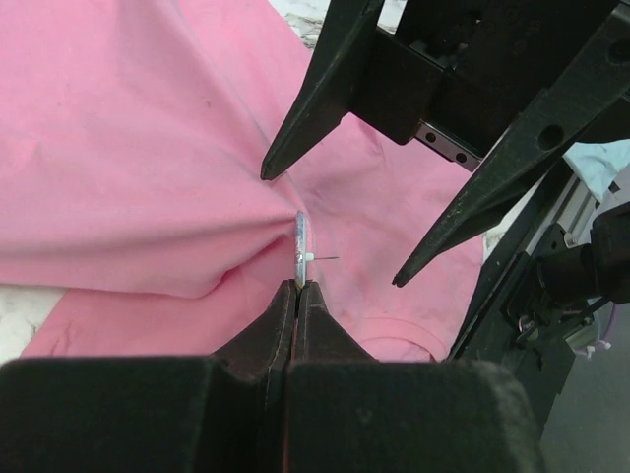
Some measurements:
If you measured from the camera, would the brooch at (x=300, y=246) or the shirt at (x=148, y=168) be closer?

The brooch.

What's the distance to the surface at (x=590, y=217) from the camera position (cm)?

59.6 cm.

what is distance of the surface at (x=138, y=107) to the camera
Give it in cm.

30.7 cm.

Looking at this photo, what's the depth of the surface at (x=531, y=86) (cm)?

15.8 cm.

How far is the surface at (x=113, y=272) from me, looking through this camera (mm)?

255 mm.

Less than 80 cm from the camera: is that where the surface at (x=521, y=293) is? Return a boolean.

True

